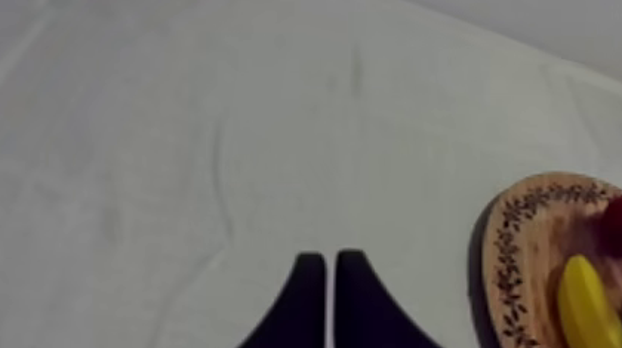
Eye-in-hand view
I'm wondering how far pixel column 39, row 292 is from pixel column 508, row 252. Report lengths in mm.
Around 309 millimeters.
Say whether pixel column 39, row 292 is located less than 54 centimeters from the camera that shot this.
Yes
